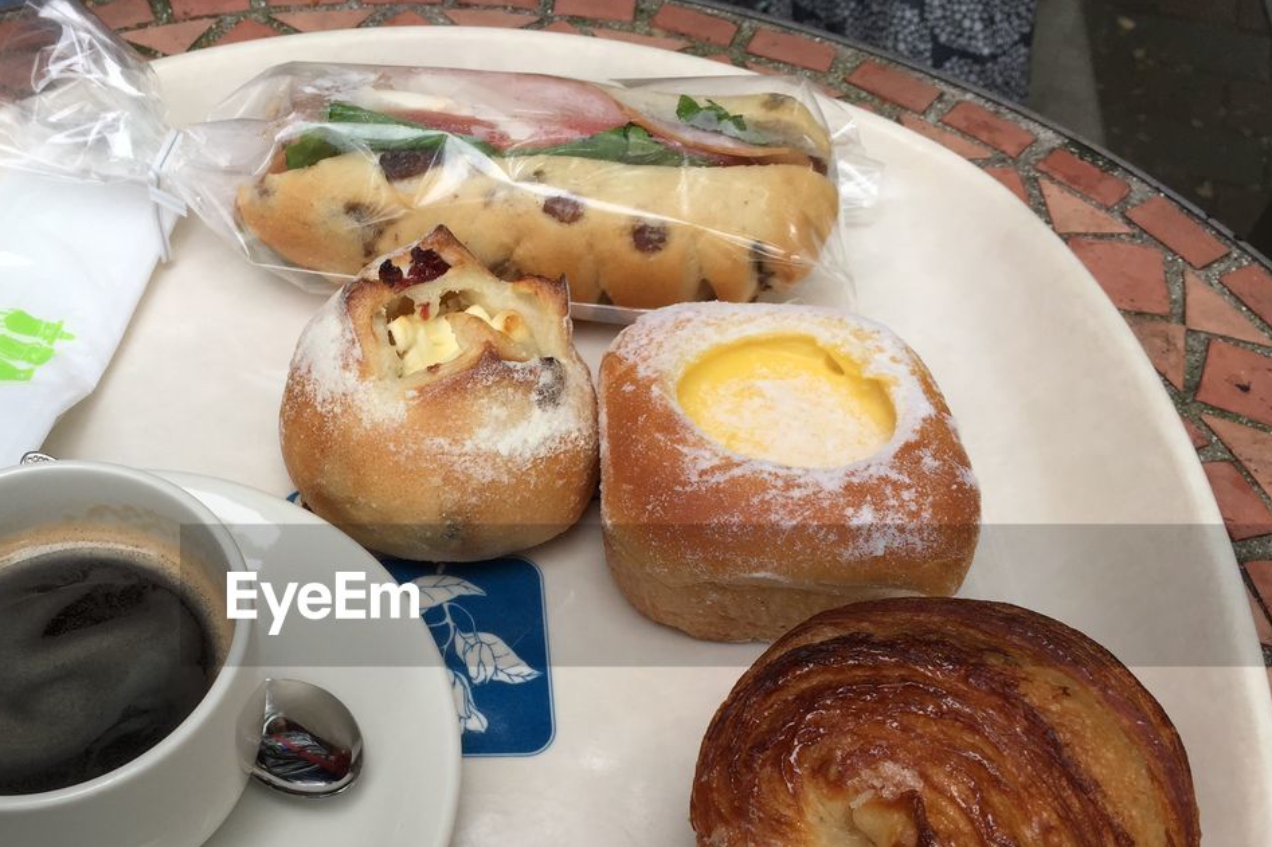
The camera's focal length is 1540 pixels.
Looking through the camera, the point at (1193, 384) is about 40 centimeters away.
Looking through the camera, the plastic wrap at (464, 169) is about 41 centimeters away.
Looking through the camera, the bread roll with olive at (442, 410) is about 35 centimeters away.
Looking through the camera, the caramelized pastry crust is about 28 centimeters away.
Looking through the camera, the point at (23, 359) is about 39 centimeters away.
